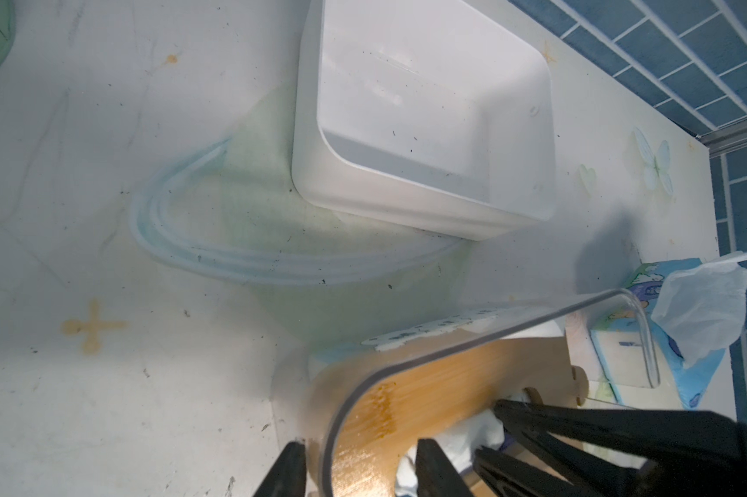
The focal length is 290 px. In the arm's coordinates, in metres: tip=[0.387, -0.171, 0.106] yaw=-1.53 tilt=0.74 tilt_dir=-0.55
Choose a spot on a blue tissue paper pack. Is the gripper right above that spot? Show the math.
Blue tissue paper pack: pixel (613, 330)
Where the gripper would land: (293, 388)
Offset right in the image ≈ 0.320 m
Offset up in the image ≈ 0.026 m
Image right, in the arm's axes = (cos(yaw), sin(yaw)) = (cos(-1.53), sin(-1.53)) = (0.041, -0.999)
Image up, in the arm's axes = (-sin(yaw), cos(yaw)) = (0.999, 0.041)
Move = offset right * image right + offset up * image up = 0.320 * (0.041, -0.999) + 0.026 * (0.999, 0.041) = (0.039, -0.319) m
Target = tip + move = (0.387, -0.171) + (0.039, -0.319) = (0.426, -0.490) m
Length of the move = sqrt(0.039^2 + (-0.319)^2) = 0.321 m
Lined up (within 0.02 m)? 0.321 >= 0.02, so no
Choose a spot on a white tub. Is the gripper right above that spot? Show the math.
White tub: pixel (425, 133)
Where the gripper would land: (293, 388)
Offset right in the image ≈ 0.103 m
Offset up in the image ≈ 0.181 m
Image right, in the arm's axes = (cos(yaw), sin(yaw)) = (cos(-1.53), sin(-1.53)) = (0.041, -0.999)
Image up, in the arm's axes = (-sin(yaw), cos(yaw)) = (0.999, 0.041)
Move = offset right * image right + offset up * image up = 0.103 * (0.041, -0.999) + 0.181 * (0.999, 0.041) = (0.185, -0.095) m
Target = tip + move = (0.387, -0.171) + (0.185, -0.095) = (0.572, -0.266) m
Length of the move = sqrt(0.185^2 + (-0.095)^2) = 0.208 m
Lined up (within 0.02 m)? 0.208 >= 0.02, so no
